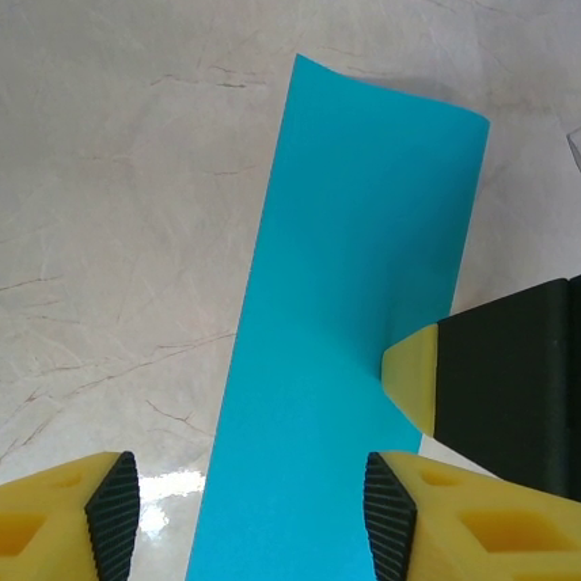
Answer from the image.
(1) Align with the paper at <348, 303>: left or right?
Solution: right
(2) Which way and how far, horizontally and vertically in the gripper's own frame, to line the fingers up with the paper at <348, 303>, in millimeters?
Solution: 39 mm right, 27 mm down
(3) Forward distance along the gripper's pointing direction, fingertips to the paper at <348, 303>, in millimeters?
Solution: 112 mm
